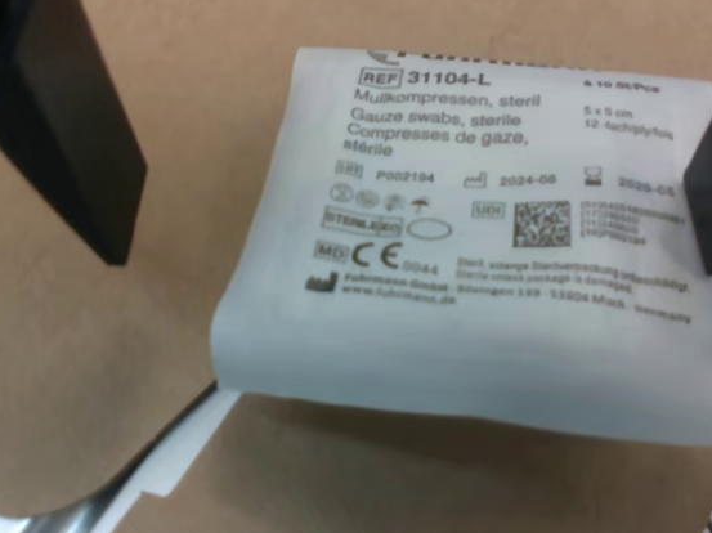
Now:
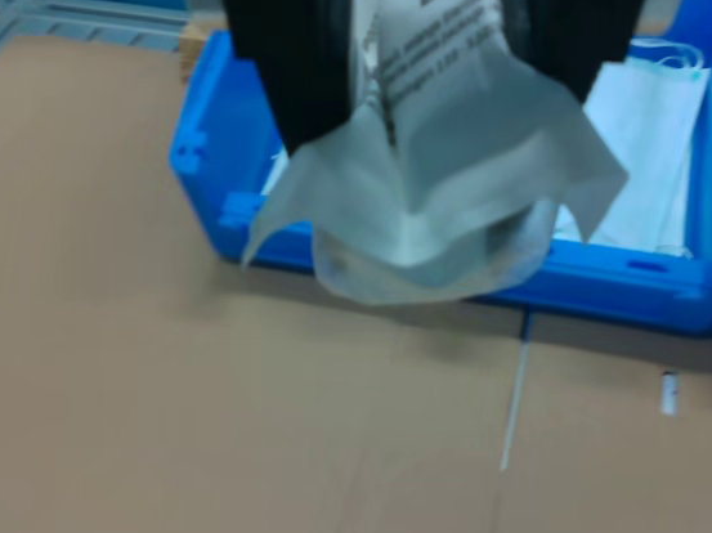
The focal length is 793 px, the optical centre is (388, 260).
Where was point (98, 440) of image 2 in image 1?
out of view
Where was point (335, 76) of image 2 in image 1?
moved
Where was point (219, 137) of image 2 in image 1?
out of view
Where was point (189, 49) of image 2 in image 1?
out of view
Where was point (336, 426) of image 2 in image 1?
out of view
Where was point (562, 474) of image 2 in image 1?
out of view
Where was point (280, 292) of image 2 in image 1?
out of view
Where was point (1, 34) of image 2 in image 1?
out of view
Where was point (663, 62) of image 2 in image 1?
out of view
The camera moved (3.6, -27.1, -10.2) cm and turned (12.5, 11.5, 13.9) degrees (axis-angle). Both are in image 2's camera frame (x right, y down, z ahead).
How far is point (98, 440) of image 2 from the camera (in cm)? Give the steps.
Same point in image 1: out of view, so can't triangulate
Estimated depth ≈ 42.5 cm
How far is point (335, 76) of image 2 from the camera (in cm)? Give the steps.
Same point in image 1: it moved, so can't triangulate
Estimated depth ≈ 9.9 cm
